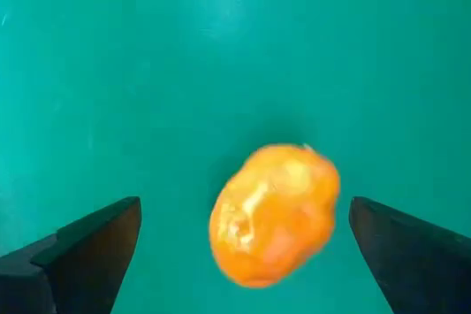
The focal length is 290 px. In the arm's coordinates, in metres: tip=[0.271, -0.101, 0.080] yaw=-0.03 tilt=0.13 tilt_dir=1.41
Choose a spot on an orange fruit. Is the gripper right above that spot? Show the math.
Orange fruit: at (274, 215)
Where the gripper would land: (235, 158)
Gap right in the image ≈ 0.019 m
Gap up in the image ≈ -0.021 m
Image right, in the arm's axes = (cos(yaw), sin(yaw)) = (cos(-0.03), sin(-0.03)) = (1.000, -0.030)
Image up, in the arm's axes = (-sin(yaw), cos(yaw)) = (0.030, 1.000)
Move = gap right × image right + gap up × image up = 0.019 × (1.000, -0.030) + (-0.021) × (0.030, 1.000) = (0.018, -0.022) m
Goal = tip + move = (0.271, -0.101) + (0.018, -0.022) = (0.289, -0.123) m
Distance to move = √(0.018² + (-0.022)²) = 0.028 m
Lined up (within 0.02 m)? 0.028 ≥ 0.02, so no
